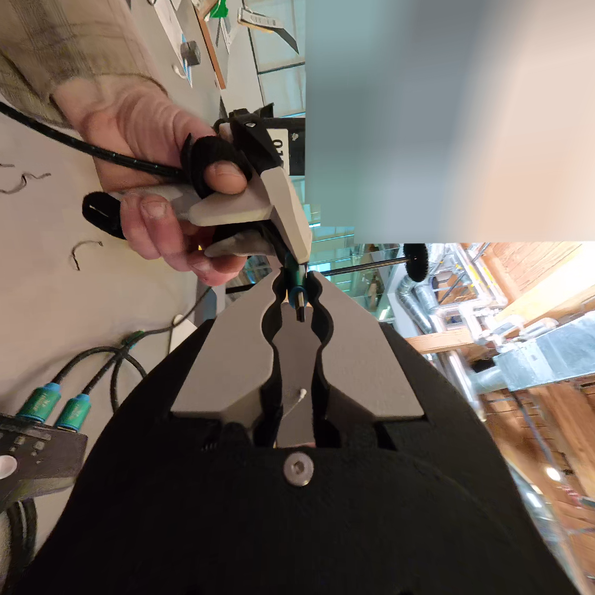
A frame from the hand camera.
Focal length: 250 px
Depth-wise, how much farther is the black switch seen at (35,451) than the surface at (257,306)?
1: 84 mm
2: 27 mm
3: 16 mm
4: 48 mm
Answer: 1
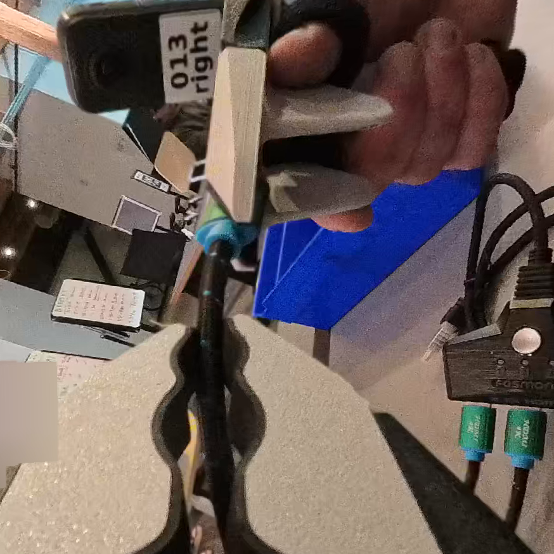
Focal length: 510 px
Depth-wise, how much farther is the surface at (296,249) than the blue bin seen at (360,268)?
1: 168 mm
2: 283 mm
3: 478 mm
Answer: 1
